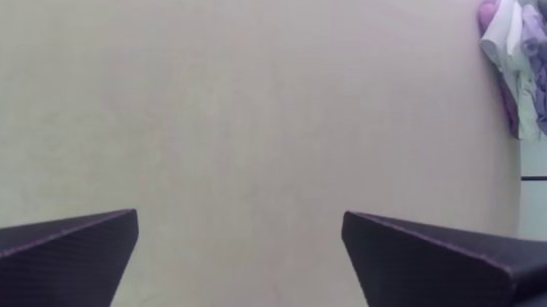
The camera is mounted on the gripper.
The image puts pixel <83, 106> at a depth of 20.5 centimeters.
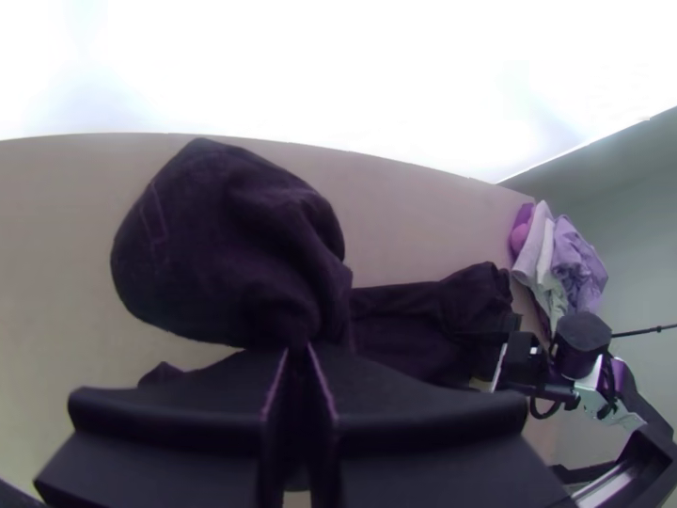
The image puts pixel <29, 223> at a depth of 20.2 centimeters.
